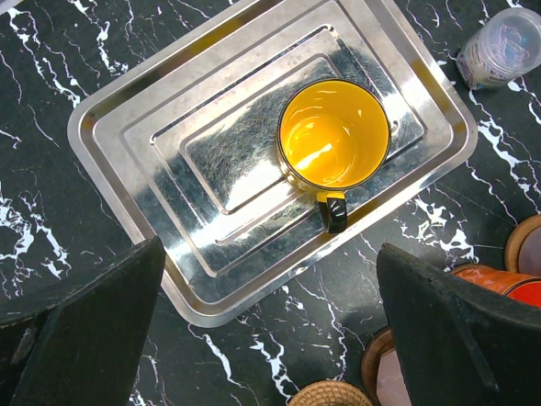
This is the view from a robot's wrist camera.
Query: Should the TCP slide left or right to align with the yellow cup?
Result: right
Query: The yellow cup — how far ahead of the fingertips along the approach axis?
Result: about 205 mm
Query: How far forward until the jaws are level with the rectangular steel tray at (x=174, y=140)?
Result: about 200 mm
Query: The rectangular steel tray sideways from the fingers: how far?
Result: 99 mm to the left
